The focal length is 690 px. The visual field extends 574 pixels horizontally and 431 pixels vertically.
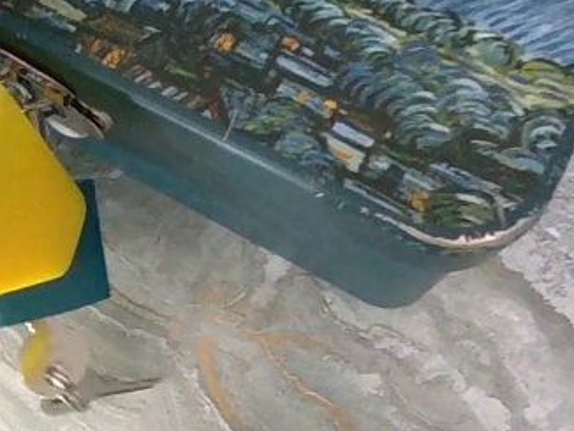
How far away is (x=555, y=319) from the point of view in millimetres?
169

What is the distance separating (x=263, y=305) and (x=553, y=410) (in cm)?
7.2

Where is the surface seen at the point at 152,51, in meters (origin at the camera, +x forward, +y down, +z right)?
(0.104, -0.025, -0.021)

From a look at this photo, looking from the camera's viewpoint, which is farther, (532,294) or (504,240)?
(532,294)

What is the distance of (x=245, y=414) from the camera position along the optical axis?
0.163 meters

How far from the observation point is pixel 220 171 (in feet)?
0.384

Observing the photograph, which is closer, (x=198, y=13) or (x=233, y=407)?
(x=198, y=13)

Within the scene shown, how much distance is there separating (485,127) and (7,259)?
7.0 centimetres

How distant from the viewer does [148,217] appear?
0.176m

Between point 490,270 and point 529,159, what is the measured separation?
7.9 centimetres

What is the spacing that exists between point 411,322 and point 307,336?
0.025 meters

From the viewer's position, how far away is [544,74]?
10.1cm

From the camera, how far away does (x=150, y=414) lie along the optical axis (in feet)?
0.535

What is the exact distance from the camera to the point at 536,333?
16.8cm

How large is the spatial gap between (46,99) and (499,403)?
0.121 metres

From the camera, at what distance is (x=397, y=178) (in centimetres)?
9.8

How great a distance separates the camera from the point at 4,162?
88 millimetres

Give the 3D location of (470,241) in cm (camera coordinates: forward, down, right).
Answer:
(9.6, 0.4, 2.5)

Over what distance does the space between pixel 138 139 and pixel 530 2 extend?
0.226ft

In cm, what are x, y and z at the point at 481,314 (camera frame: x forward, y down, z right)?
(16.9, 2.4, 4.7)
